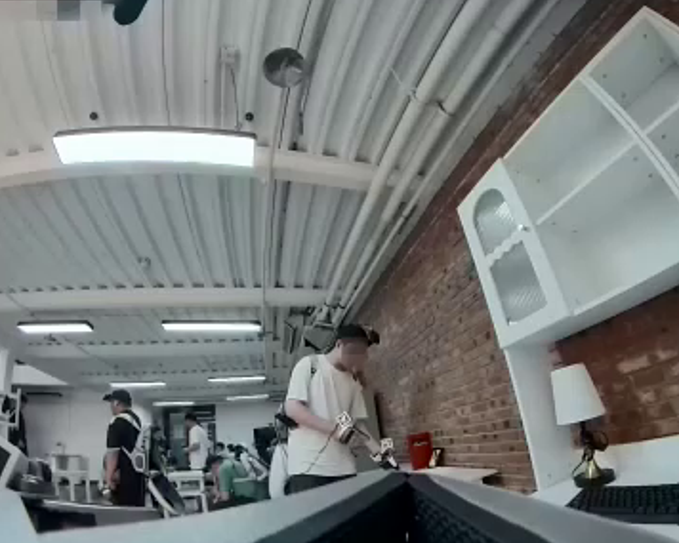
Q: Need to know if the surface at (323,311) is further from the camera than the surface at (458,157). (Y/N)
A: Y
Q: At what distance from the camera does the surface at (615,435) appear?
A: 0.59 m
Q: Measured from the camera, is the surface at (618,294) farther than the surface at (468,279)? (Y/N)
A: N
Q: Which one is deeper in the image, the surface at (531,410) or the surface at (256,328)?
A: the surface at (256,328)
Q: In the actual world, the surface at (531,410) is how far from the surface at (256,328)?
A: 3.46 m
